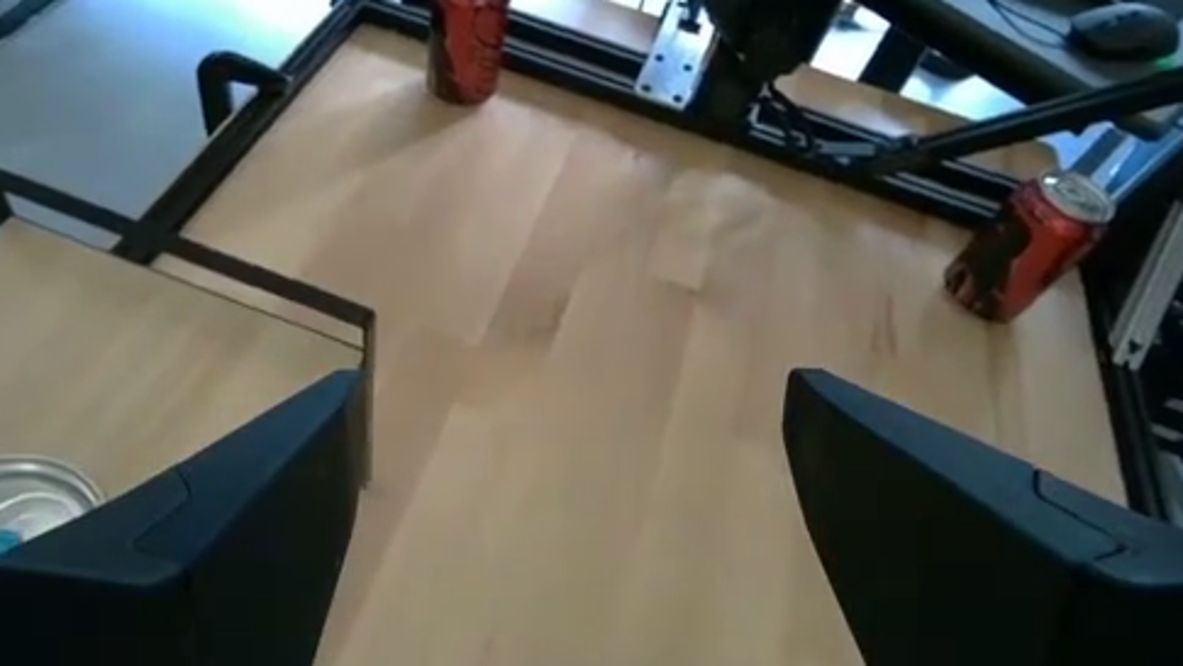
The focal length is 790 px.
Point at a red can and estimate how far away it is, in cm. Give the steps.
Pixel: (1037, 240)
Opposite edges: (999, 215), (1059, 275)
Size in the image = sqrt((1059 - 999)**2 + (275 - 215)**2) = 85 px
Actual size ~ 6.2 cm
Distance = focal length * actual size / size in the image = 790 * 6.2 / 85 = 57.6 cm
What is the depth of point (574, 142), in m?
0.720
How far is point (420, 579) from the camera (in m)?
0.459
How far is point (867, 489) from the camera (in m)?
0.083
